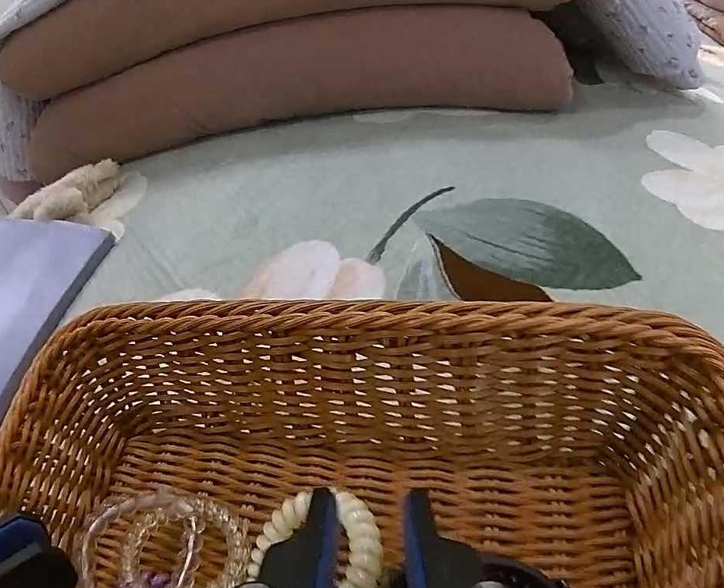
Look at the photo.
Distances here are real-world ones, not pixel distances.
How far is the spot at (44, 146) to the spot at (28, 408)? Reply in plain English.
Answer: Taking depth into account, the spot at (44, 146) and the spot at (28, 408) are 43.3 centimeters apart.
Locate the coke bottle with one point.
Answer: I can't spot any coke bottle.
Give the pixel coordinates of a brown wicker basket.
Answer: (700, 409)
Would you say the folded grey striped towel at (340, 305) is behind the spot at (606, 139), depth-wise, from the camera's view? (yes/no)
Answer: I don't see the folded grey striped towel anywhere in the frame.
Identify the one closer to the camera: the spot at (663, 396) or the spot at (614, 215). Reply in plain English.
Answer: Comparing the spot at (663, 396) with the spot at (614, 215), the nearer to the camera is the spot at (663, 396).
